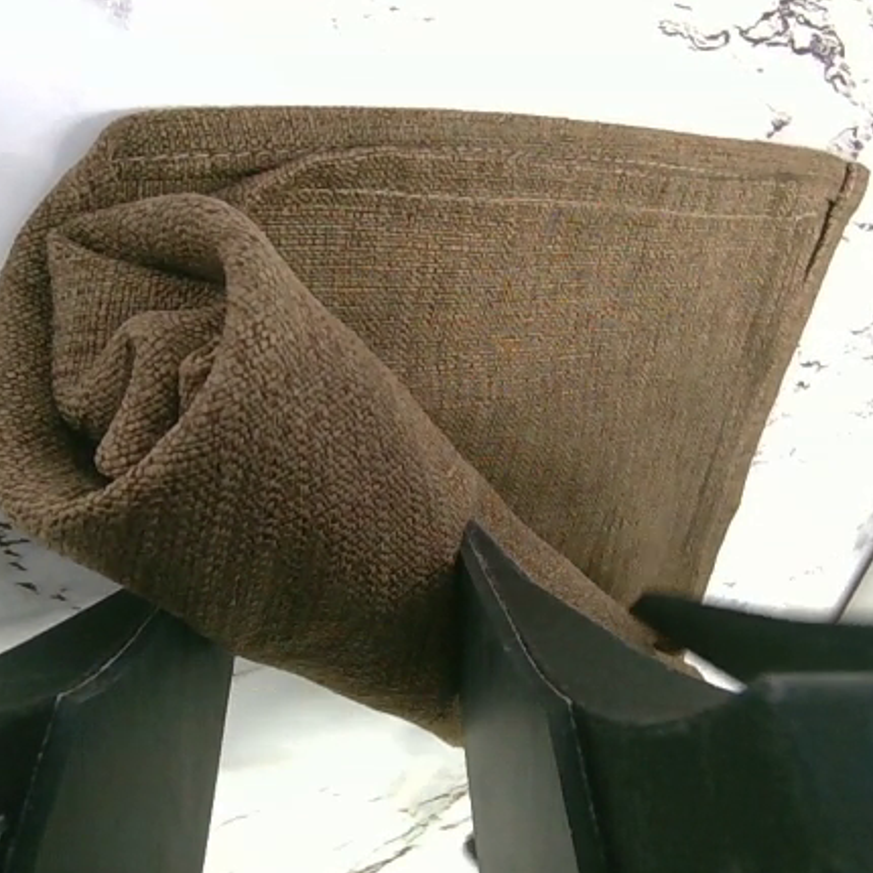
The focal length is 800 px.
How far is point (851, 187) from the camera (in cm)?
20.4
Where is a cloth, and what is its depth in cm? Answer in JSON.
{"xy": [295, 342], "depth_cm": 10.9}
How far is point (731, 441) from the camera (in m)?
0.226
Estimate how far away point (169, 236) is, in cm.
11.2
